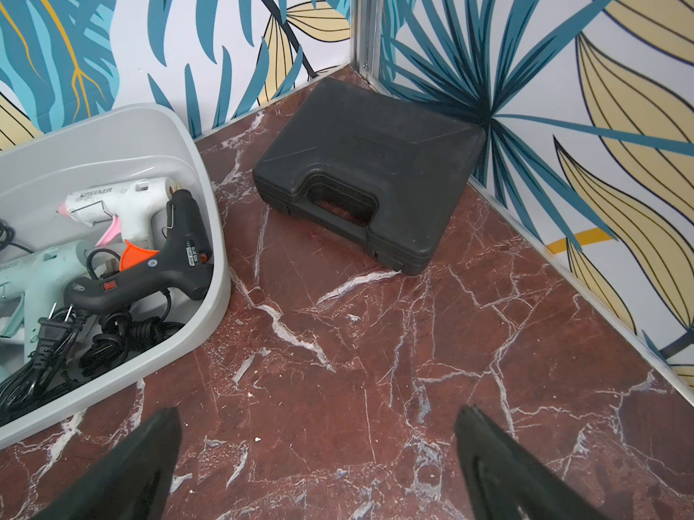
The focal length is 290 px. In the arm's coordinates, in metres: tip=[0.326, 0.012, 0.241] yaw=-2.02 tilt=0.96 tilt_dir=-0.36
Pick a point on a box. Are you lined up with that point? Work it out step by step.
Box: pixel (217, 252)
Spot straight below the gripper: (342, 425)
Gap right in the image: about -0.114 m
Gap up in the image: about 0.137 m
Image right, in the arm's axes = (cos(yaw), sin(yaw)) = (cos(-2.02), sin(-2.02)) = (-0.434, -0.901)
Image up, in the arm's axes = (-sin(yaw), cos(yaw)) = (0.901, -0.434)
Move = gap right * image right + gap up * image up = -0.114 * (-0.434, -0.901) + 0.137 * (0.901, -0.434) = (0.173, 0.043) m
Target = tip + move = (0.326, 0.012) + (0.173, 0.043) = (0.499, 0.055) m
Distance to move = sqrt(0.173^2 + 0.043^2) = 0.178 m
Lined up (within 0.02 m)? 0.178 >= 0.02, so no
